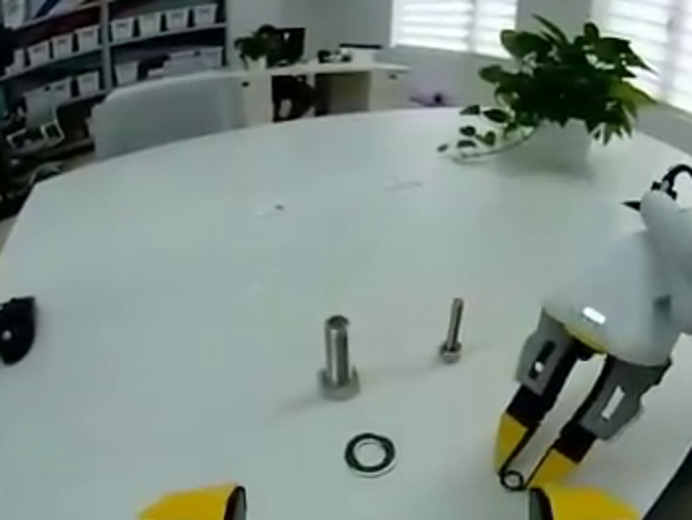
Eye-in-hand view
> Which of point (141, 411) and point (496, 54) is at the greater distance from the camera?
I think point (496, 54).
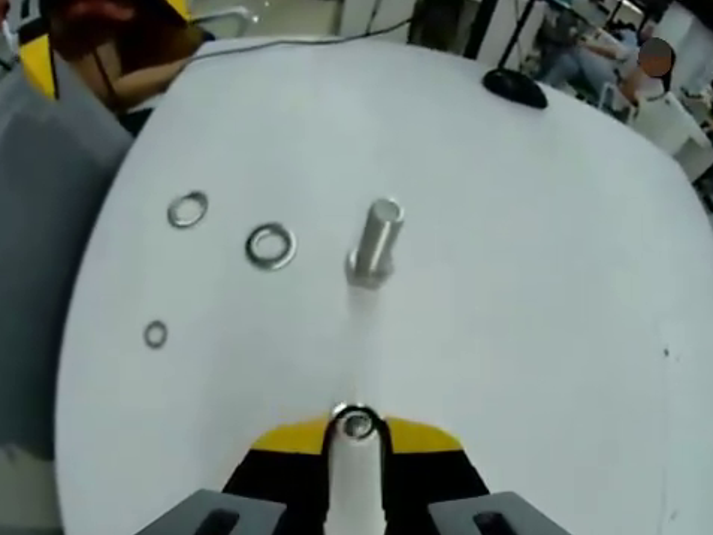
> Which of point (198, 328) and point (168, 169) is at the greater distance from the camera?
I think point (168, 169).
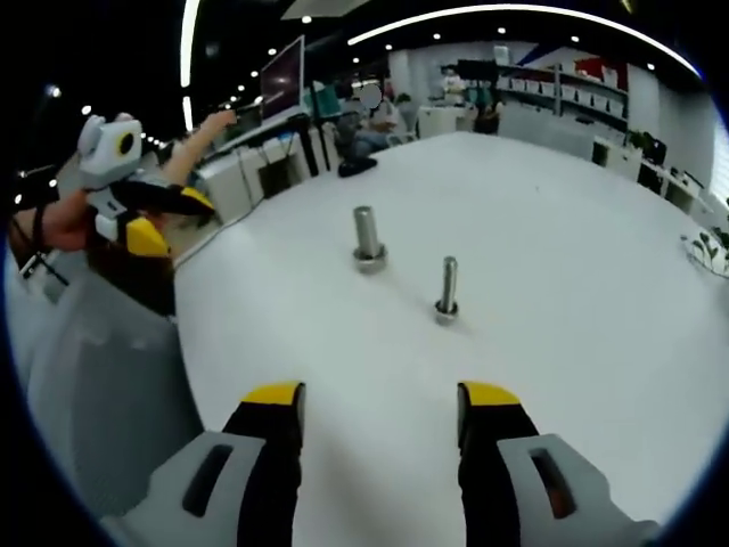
> Which of point (227, 342) and point (456, 113) is at the greater distance from the camera?
I think point (456, 113).
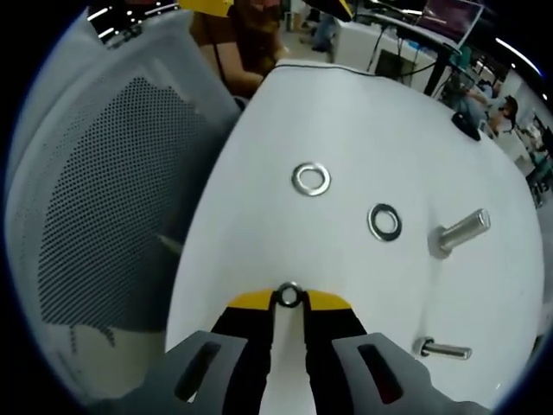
> Which of point (259, 306) and point (389, 263) is at the greater distance from the camera?
I think point (389, 263).
